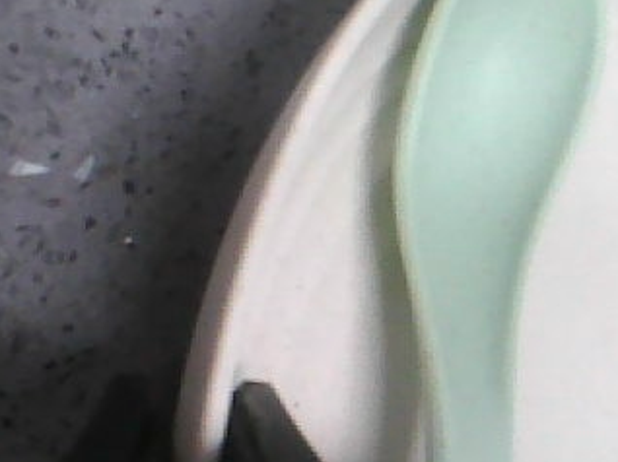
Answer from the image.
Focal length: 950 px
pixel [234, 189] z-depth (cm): 14.8
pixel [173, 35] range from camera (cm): 14.5
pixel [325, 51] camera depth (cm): 13.4
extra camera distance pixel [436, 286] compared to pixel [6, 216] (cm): 4.2
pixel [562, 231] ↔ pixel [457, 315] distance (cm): 3.4
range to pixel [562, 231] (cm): 19.2
